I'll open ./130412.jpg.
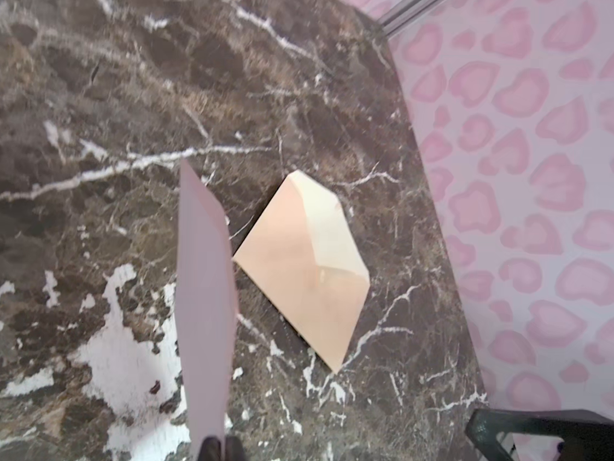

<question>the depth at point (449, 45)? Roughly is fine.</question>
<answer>0.78 m</answer>
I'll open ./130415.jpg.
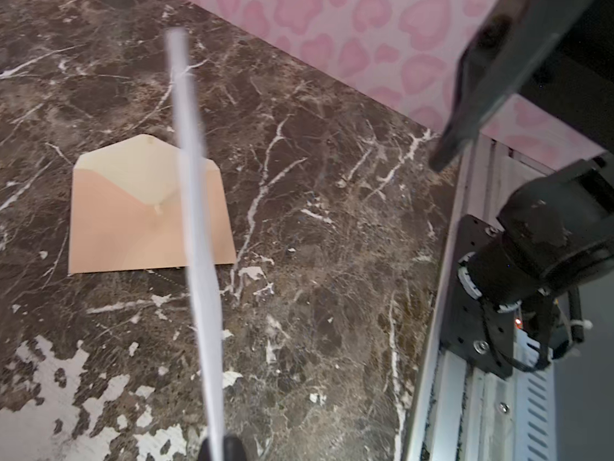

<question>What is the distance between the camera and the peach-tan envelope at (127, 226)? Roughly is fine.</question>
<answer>0.33 m</answer>
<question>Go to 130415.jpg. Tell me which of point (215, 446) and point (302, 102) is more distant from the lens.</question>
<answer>point (302, 102)</answer>
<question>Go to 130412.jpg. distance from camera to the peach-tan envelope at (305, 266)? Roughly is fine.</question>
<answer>0.37 m</answer>
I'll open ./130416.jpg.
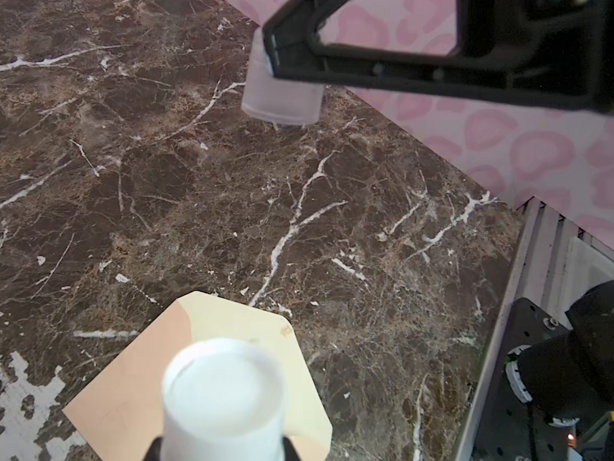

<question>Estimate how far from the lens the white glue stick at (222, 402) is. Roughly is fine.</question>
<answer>0.06 m</answer>
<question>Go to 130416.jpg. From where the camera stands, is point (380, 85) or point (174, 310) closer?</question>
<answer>point (380, 85)</answer>
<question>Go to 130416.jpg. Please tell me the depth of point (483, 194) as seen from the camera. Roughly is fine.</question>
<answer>0.60 m</answer>
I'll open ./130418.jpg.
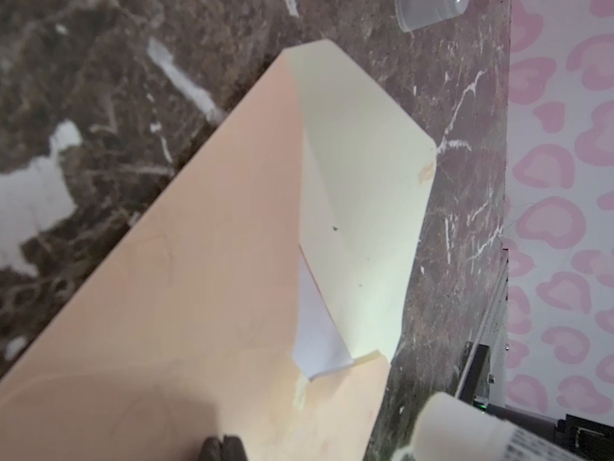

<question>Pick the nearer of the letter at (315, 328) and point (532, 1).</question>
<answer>the letter at (315, 328)</answer>
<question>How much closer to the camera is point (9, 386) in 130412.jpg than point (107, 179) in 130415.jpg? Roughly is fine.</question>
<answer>0.18 m</answer>
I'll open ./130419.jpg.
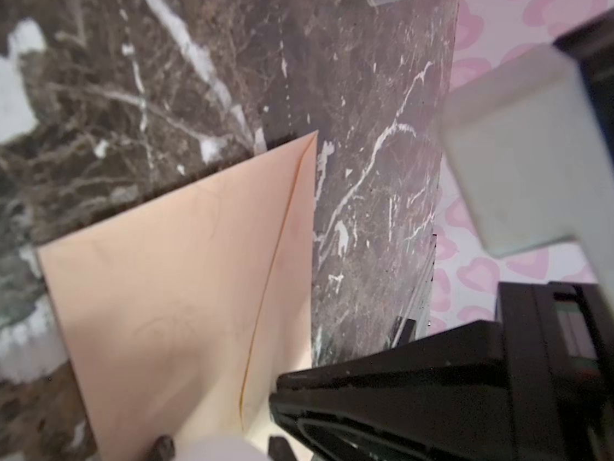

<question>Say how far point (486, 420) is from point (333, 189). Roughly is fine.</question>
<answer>0.11 m</answer>
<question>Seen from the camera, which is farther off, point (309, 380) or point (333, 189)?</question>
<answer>point (333, 189)</answer>
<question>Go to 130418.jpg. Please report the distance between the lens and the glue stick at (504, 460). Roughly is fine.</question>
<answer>0.12 m</answer>
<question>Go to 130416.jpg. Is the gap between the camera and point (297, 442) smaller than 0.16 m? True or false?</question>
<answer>false</answer>
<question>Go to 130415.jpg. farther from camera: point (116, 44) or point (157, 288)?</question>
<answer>point (116, 44)</answer>
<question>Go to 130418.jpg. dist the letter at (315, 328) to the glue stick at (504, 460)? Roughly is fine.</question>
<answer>0.06 m</answer>
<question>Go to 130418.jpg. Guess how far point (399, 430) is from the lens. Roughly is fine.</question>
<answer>0.24 m</answer>
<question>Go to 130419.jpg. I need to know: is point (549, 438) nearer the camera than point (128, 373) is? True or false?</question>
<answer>false</answer>
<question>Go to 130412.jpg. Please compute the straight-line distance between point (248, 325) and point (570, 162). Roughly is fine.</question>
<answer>0.61 m</answer>
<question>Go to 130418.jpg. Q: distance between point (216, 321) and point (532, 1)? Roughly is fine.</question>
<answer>0.60 m</answer>
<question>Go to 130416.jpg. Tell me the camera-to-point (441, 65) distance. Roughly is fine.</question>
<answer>0.11 m</answer>
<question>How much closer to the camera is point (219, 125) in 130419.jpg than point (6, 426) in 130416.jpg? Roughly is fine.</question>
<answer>0.10 m</answer>
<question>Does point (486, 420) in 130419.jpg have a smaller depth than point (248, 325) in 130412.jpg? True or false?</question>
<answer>true</answer>
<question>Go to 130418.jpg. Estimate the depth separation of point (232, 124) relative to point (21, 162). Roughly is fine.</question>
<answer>0.04 m</answer>
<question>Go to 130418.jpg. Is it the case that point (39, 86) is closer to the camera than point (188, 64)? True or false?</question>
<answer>true</answer>
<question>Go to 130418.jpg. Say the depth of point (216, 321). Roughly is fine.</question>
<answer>0.09 m</answer>
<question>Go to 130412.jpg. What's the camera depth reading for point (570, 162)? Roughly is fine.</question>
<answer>0.69 m</answer>
